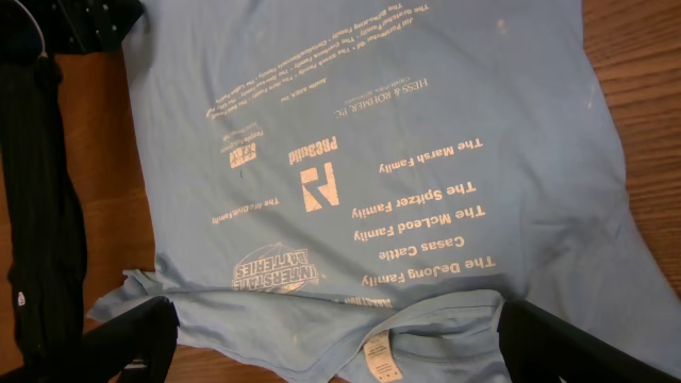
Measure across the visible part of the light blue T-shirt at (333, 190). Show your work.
Physical size ≈ 49.2 cm
Edges: (147, 190), (625, 190)
Apparent size = 625 - 147 = 478 px
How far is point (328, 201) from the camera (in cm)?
32.9
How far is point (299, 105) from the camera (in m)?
0.343
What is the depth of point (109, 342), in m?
0.068
